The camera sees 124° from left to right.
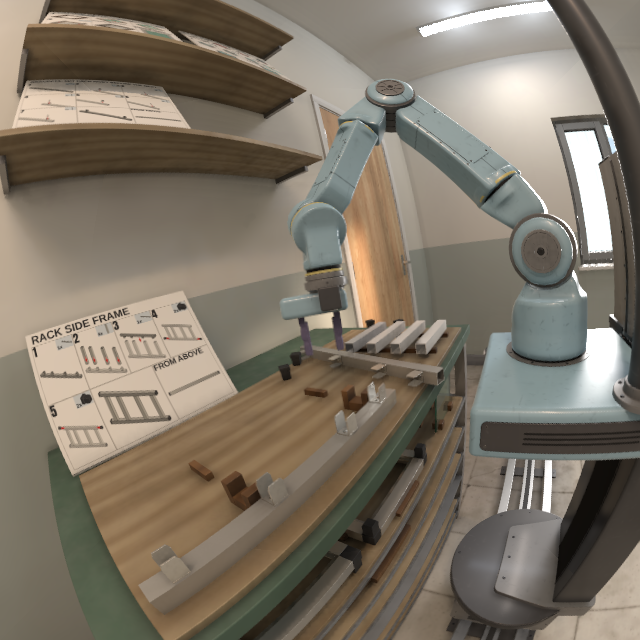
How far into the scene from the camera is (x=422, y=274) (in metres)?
2.387

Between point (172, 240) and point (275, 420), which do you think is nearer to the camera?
point (275, 420)

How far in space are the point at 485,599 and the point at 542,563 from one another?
0.193 metres

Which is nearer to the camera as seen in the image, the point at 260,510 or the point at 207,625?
the point at 207,625

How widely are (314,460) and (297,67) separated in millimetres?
1755

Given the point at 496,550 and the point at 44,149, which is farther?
the point at 496,550

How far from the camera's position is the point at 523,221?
0.365 meters

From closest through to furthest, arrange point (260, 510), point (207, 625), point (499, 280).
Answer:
1. point (207, 625)
2. point (260, 510)
3. point (499, 280)

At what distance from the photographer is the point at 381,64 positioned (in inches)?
68.19

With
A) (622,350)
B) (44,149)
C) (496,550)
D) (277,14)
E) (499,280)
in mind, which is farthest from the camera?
(499,280)

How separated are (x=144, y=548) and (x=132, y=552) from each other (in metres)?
0.016

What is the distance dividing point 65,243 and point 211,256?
441mm

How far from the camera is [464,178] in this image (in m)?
0.424

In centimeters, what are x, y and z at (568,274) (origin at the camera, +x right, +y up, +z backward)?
(37.2, 6.8, -33.0)

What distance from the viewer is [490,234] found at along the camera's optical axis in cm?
207.6

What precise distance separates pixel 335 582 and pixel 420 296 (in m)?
2.234

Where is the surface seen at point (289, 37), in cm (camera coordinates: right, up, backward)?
(-12.5, 115.7, -81.4)

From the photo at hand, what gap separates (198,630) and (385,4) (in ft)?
7.878

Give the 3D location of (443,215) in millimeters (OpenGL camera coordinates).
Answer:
(1056, 894, -2272)

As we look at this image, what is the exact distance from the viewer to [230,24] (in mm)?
661

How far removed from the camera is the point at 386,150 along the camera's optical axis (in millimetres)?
1950

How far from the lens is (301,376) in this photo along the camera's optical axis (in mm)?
678

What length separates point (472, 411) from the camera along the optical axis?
0.324 m
